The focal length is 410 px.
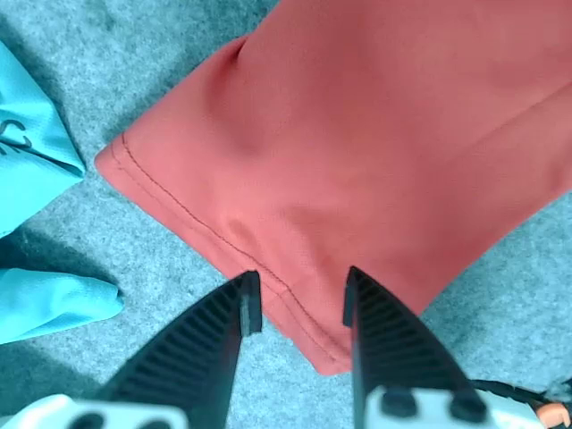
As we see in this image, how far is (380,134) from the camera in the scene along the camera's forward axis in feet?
0.59

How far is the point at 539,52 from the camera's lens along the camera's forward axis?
16.7 centimetres

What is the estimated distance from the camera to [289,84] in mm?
166

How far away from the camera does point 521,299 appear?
0.23 meters

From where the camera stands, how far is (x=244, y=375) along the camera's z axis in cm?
24.0

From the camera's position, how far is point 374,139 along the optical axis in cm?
18.2

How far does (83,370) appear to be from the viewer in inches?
9.07

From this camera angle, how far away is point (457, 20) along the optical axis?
15.9 centimetres

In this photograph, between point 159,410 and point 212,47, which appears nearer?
point 159,410

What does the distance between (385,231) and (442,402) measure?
0.13m

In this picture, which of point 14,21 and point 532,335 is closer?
point 14,21

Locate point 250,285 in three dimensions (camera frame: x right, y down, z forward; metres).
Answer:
(-0.008, 0.022, 0.122)

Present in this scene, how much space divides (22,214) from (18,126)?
3.6 cm

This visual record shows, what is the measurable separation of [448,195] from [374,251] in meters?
0.04

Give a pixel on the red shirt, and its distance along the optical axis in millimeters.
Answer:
(375, 134), 181 millimeters

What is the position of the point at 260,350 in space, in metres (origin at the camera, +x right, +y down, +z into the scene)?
(-0.009, 0.079, 0.231)

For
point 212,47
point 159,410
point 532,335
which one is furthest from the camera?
point 532,335

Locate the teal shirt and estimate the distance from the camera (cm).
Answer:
[31, 171], 15.5 cm

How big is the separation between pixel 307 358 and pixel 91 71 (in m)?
0.18
